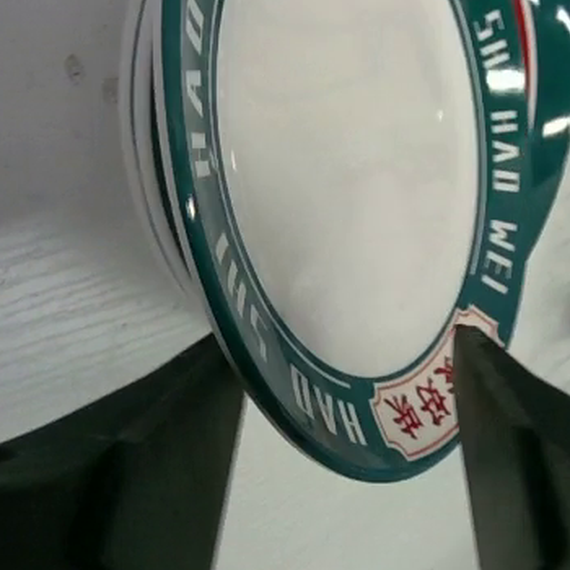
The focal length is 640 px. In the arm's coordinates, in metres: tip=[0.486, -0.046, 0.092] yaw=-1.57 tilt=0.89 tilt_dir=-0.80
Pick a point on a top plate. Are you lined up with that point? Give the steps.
Top plate: at (344, 162)
Spot straight below the gripper: (185, 257)
Gap right in the image ≈ 0.056 m
Gap up in the image ≈ 0.027 m
Image right, in the arm's axes = (cos(yaw), sin(yaw)) = (cos(-1.57), sin(-1.57)) = (0.001, -1.000)
Image up, in the arm's axes = (-sin(yaw), cos(yaw)) = (1.000, 0.001)
Move = gap right * image right + gap up * image up = 0.056 * (0.001, -1.000) + 0.027 * (1.000, 0.001) = (0.027, -0.056) m
Target = tip + move = (0.486, -0.046) + (0.027, -0.056) = (0.513, -0.102) m
Length of the move = sqrt(0.027^2 + (-0.056)^2) = 0.062 m
Lined up (within 0.02 m)? 0.062 >= 0.02, so no
